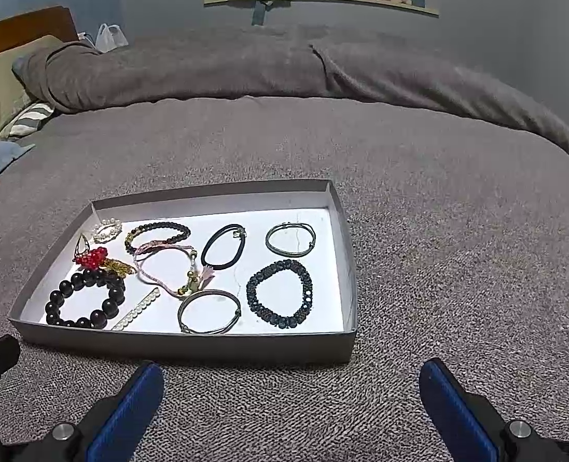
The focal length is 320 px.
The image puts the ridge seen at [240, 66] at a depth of 75 cm.
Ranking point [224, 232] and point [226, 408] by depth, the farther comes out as point [224, 232].
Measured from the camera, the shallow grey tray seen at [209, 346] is 19 cm away.
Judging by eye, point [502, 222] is 32 cm from the camera.
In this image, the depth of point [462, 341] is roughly 20 cm.
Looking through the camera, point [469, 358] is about 19 cm away.
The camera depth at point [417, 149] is 49 cm.
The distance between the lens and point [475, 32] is 170 cm.
